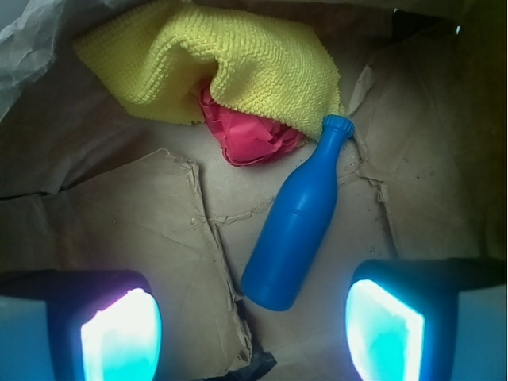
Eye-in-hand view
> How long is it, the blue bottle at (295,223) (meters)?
The physical length of the blue bottle at (295,223) comes to roughly 0.117 m.
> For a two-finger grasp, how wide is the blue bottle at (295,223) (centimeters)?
The blue bottle at (295,223) has a width of 3.4 cm.
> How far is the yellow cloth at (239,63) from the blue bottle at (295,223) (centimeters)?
The yellow cloth at (239,63) and the blue bottle at (295,223) sit about 8.7 cm from each other.
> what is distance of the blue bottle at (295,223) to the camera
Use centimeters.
Looking through the camera, the blue bottle at (295,223) is about 14.6 cm away.
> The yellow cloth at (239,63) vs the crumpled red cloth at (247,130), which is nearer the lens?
Of the yellow cloth at (239,63) and the crumpled red cloth at (247,130), the one in front from the camera's view is the yellow cloth.
